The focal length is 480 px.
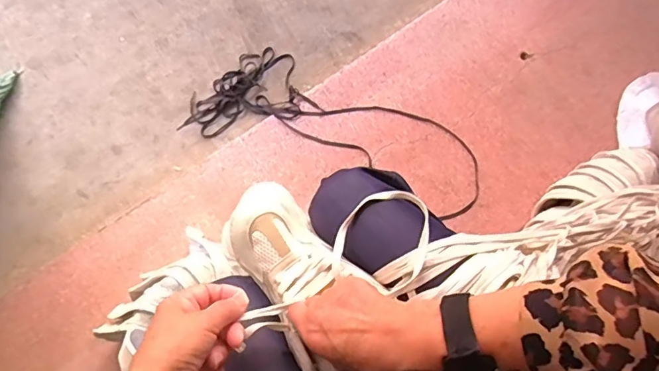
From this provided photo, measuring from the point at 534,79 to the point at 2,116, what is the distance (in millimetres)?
1160

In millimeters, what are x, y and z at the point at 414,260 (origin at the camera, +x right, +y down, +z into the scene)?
(81, 72, 461)

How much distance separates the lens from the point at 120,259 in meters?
0.92

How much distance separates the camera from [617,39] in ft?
3.60

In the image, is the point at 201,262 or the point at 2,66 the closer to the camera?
the point at 201,262

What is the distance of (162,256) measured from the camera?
91.5 cm

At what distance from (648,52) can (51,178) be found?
1.32 m

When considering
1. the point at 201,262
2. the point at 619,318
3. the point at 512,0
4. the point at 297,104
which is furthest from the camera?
the point at 512,0

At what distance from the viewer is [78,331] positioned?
0.87 meters

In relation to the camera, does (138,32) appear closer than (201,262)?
No

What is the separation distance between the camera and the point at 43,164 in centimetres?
100.2

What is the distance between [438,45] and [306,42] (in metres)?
0.29

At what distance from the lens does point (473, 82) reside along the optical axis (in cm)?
103.9

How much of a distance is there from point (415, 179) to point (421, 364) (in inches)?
25.25

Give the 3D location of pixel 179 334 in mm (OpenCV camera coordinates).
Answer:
(-109, 108, 350)

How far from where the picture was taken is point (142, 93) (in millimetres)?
1057

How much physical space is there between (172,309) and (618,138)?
40.04 inches

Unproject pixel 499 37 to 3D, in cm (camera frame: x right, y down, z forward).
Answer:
(38.1, -33.2, 108.1)

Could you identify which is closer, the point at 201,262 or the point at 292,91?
the point at 201,262

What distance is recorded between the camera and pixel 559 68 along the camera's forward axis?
1.07 m

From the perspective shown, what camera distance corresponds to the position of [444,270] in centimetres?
45.8

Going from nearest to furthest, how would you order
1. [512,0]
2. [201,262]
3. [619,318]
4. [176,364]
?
[619,318] → [176,364] → [201,262] → [512,0]

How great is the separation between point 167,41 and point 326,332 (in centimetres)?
92.1
